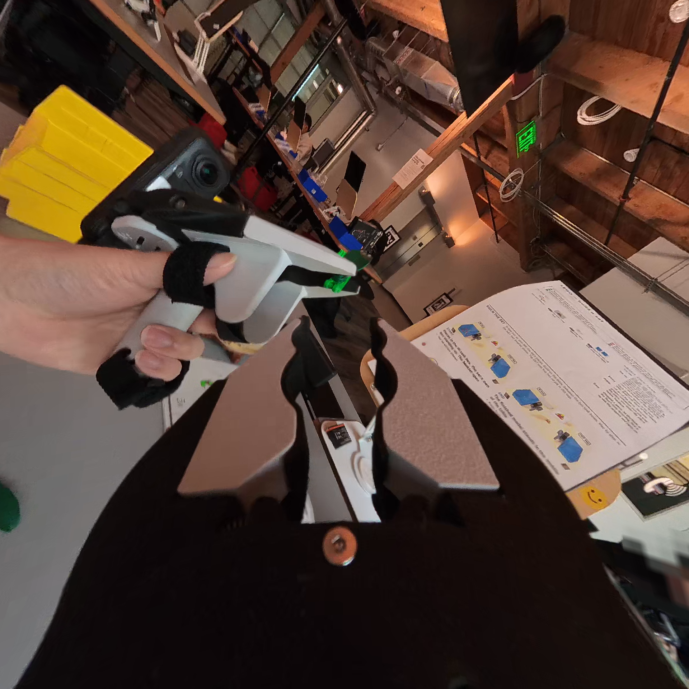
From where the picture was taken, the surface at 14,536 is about 194 millimeters away.
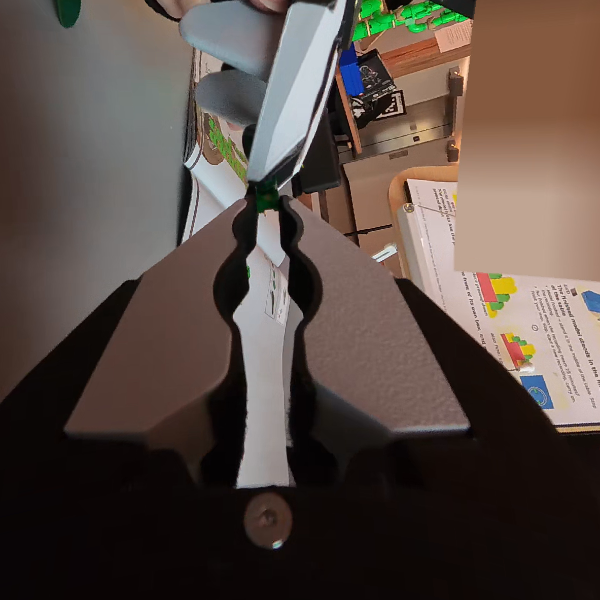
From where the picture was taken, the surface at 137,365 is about 76 millimeters away.
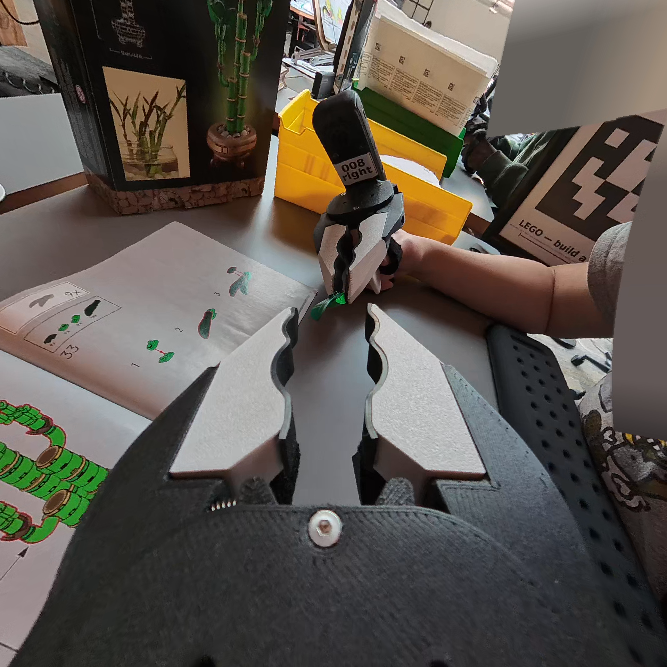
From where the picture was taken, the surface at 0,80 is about 1538 millimeters away.
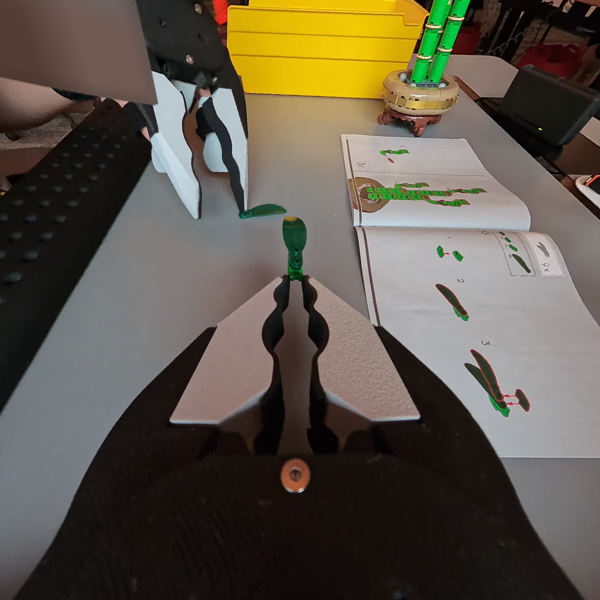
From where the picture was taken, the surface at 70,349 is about 172 millimeters away.
